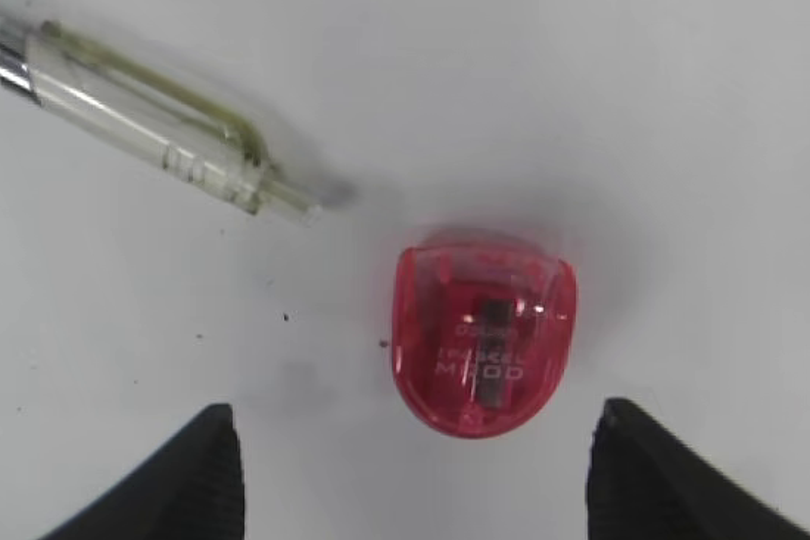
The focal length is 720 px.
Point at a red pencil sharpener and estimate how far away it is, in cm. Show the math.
Location: (485, 330)
Endpoints: (474, 437), (489, 235)
Span in pixels = √((489 − 474)² + (437 − 235)²) = 203 px
Physical span ≈ 4.3 cm
Distance from the camera = focal length × physical span ÷ span in pixels = 720 × 4.3 ÷ 203 = 15.3 cm
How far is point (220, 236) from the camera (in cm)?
15.3
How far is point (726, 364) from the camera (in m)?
0.169
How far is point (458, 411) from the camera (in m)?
0.149
